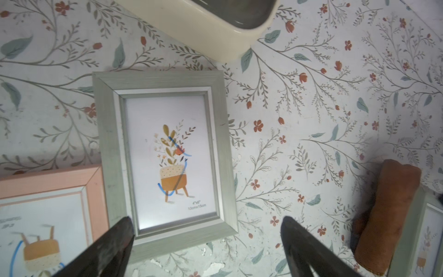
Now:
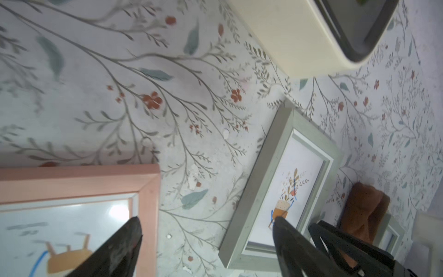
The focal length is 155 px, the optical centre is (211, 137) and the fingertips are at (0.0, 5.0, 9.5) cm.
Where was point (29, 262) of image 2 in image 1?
[10, 250]
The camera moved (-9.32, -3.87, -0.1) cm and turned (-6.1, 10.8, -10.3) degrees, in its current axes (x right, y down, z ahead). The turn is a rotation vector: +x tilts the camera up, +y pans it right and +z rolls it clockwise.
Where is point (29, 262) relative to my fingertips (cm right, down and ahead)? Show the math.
Match in image 1: (10, 250)
Lens distortion: small
With the camera's turn undone = (10, 250) rotated by (6.1, -10.8, 10.3) degrees = (-97, 211)
Shift in x = -97 - 29 = -126 px
Pixels from centre = -97 - 211 = -308 px
Depth = (focal length * move right - pixels from centre * move ahead) / shift = (155 * (-9.32) - (-308) * (-0.1)) / (-126) = (-1444.6 - 30.8) / (-126) = -1475.4 / (-126) = 11.7 cm
Right of the camera ≈ -13.8 cm
Down from the camera ≈ 9.0 cm
Offset = (right, down, depth) - fingertips = (-13.8, 9.0, 11.7) - (0.0, 5.0, 9.5) = (-13.8, 4.0, 2.2) cm
Between the fingers? no
